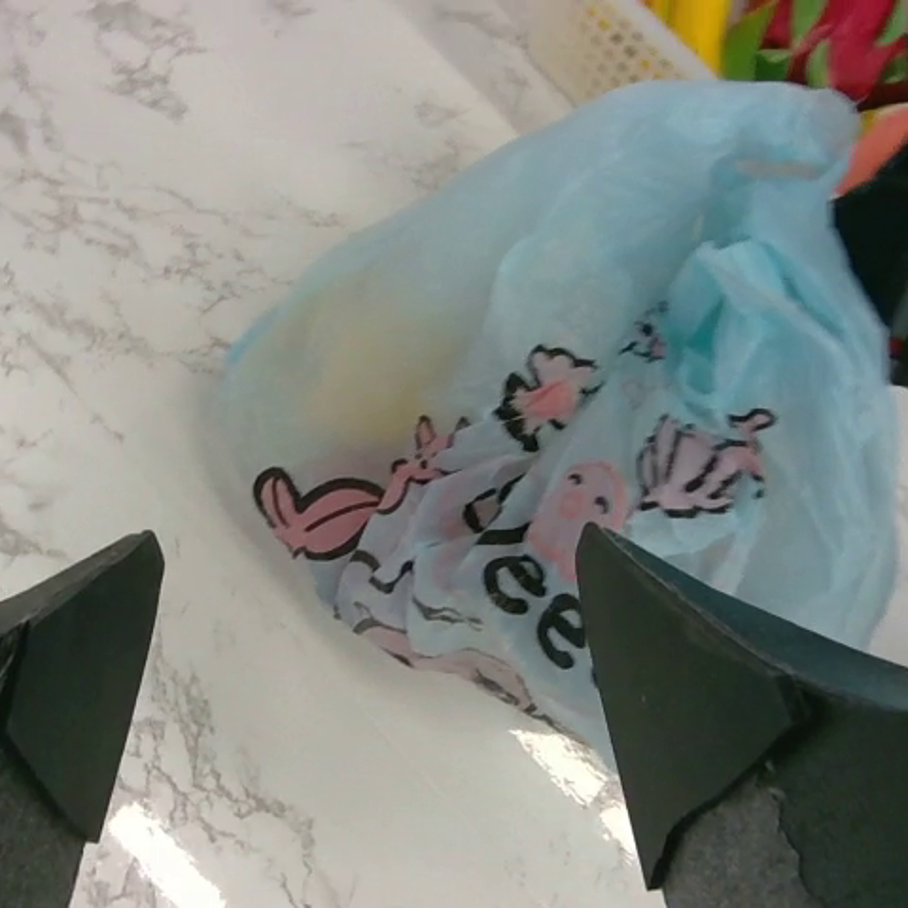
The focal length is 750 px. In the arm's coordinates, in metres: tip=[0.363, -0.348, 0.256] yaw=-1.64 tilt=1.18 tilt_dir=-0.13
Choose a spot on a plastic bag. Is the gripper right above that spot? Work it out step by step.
Plastic bag: at (621, 331)
Spot straight below the gripper: (309, 631)
Gap right in the picture ≈ 0.096 m
Gap up in the picture ≈ 0.088 m
Picture right, in the arm's axes = (cos(yaw), sin(yaw)) = (cos(-1.64), sin(-1.64)) = (-0.069, -0.998)
Picture up, in the arm's axes = (-sin(yaw), cos(yaw)) = (0.998, -0.069)
Move = gap right × picture right + gap up × picture up = 0.096 × (-0.069, -0.998) + 0.088 × (0.998, -0.069) = (0.081, -0.102) m
Goal = tip + move = (0.363, -0.348) + (0.081, -0.102) = (0.444, -0.450) m
Length of the move = √(0.081² + (-0.102)²) = 0.130 m
Lined up (within 0.02 m)? 0.130 ≥ 0.02, so no
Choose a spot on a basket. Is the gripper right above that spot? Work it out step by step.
Basket: at (593, 46)
Spot straight below the gripper: (309, 631)
Gap right in the picture ≈ 0.152 m
Gap up in the picture ≈ 0.321 m
Picture right, in the arm's axes = (cos(yaw), sin(yaw)) = (cos(-1.64), sin(-1.64)) = (-0.069, -0.998)
Picture up, in the arm's axes = (-sin(yaw), cos(yaw)) = (0.998, -0.069)
Move = gap right × picture right + gap up × picture up = 0.152 × (-0.069, -0.998) + 0.321 × (0.998, -0.069) = (0.310, -0.174) m
Goal = tip + move = (0.363, -0.348) + (0.310, -0.174) = (0.673, -0.522) m
Length of the move = √(0.310² + (-0.174)²) = 0.355 m
Lined up (within 0.02 m)? 0.355 ≥ 0.02, so no
